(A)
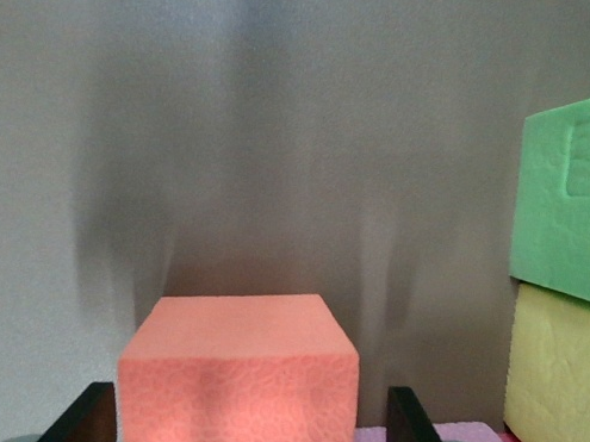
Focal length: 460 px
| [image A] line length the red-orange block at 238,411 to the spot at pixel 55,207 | 102mm. |
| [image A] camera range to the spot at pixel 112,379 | 170mm. |
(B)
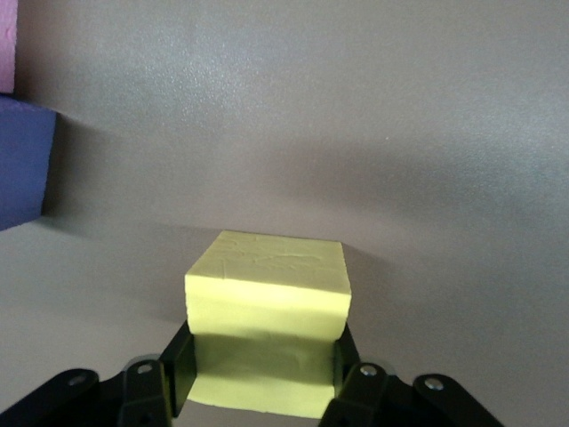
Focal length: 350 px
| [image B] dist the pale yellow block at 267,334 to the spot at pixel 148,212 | 100mm. |
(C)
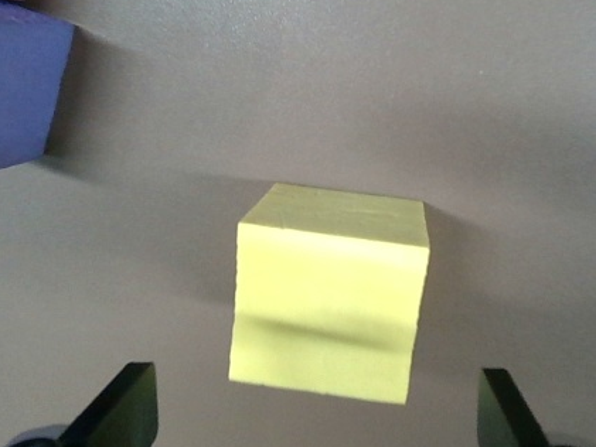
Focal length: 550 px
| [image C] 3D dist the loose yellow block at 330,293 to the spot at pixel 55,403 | 186mm. |
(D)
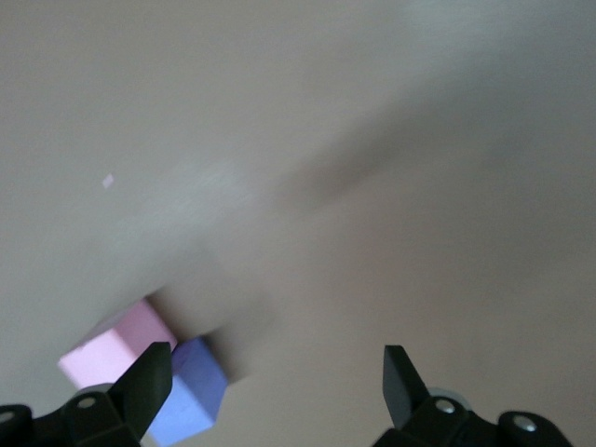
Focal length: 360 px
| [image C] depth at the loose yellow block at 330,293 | 186mm. |
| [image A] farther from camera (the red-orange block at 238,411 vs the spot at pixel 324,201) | The spot at pixel 324,201. |
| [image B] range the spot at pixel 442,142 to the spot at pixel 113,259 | 189mm. |
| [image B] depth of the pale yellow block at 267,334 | 135mm. |
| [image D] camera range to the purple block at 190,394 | 314mm. |
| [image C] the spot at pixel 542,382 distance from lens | 245mm. |
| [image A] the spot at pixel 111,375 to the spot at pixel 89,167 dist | 78mm. |
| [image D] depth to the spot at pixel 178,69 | 298mm. |
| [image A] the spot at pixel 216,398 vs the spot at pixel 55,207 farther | The spot at pixel 55,207. |
